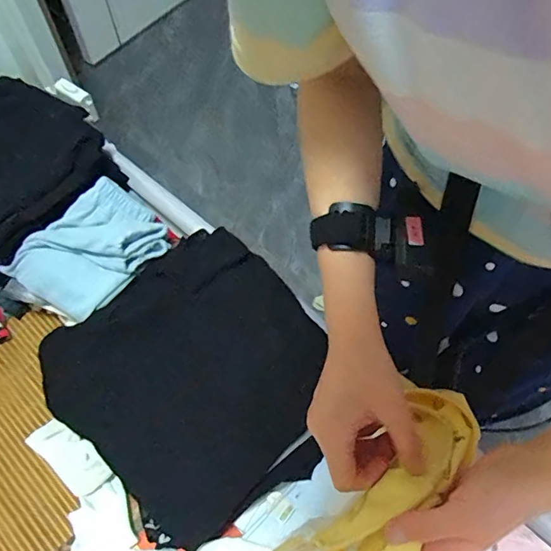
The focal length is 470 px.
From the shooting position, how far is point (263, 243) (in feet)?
4.87

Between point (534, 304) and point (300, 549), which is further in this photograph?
point (534, 304)

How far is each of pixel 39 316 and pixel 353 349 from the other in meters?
0.65

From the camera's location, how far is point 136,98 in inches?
73.48

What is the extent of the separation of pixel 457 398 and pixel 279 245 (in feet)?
3.73

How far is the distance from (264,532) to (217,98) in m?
1.65

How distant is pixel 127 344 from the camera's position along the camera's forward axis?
2.022 ft

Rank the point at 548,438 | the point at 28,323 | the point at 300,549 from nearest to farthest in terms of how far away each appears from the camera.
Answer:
the point at 548,438, the point at 300,549, the point at 28,323

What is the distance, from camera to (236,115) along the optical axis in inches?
71.55

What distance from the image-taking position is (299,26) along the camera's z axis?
0.927 feet

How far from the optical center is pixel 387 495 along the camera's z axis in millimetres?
316

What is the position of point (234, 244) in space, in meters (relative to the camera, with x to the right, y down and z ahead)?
(-0.054, -0.040, 0.658)

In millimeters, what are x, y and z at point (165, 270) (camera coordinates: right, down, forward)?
(-146, -4, 656)

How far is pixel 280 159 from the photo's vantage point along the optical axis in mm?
1704

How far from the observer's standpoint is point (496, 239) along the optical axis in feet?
1.29

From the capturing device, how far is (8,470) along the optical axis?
2.164 ft

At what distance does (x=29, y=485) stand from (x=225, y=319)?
349mm

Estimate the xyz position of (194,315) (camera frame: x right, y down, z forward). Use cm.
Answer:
(-10.6, 5.5, 63.4)

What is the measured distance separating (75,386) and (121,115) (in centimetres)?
143.5

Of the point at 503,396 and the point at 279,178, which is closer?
the point at 503,396

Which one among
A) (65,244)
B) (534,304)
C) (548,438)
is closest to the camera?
(548,438)

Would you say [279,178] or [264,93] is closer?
[279,178]

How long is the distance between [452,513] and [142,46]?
223.8cm
